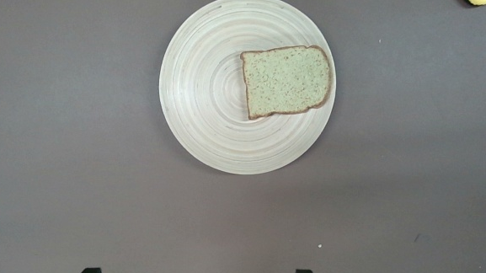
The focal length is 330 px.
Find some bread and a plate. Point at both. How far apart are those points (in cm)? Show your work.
Bread: pixel (288, 79), depth ≈ 55.4 cm
Plate: pixel (202, 83), depth ≈ 58.9 cm
Difference in the image plane ≈ 14.8 cm
Depth difference = 58.9 - 55.4 = 3.5 cm
Total distance = sqrt(difference in the image plane^2 + depth difference^2) = sqrt(14.8^2 + 3.5^2) = 15.2 cm
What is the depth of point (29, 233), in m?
0.663
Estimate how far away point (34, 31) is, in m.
0.595
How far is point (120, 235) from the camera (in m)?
0.656
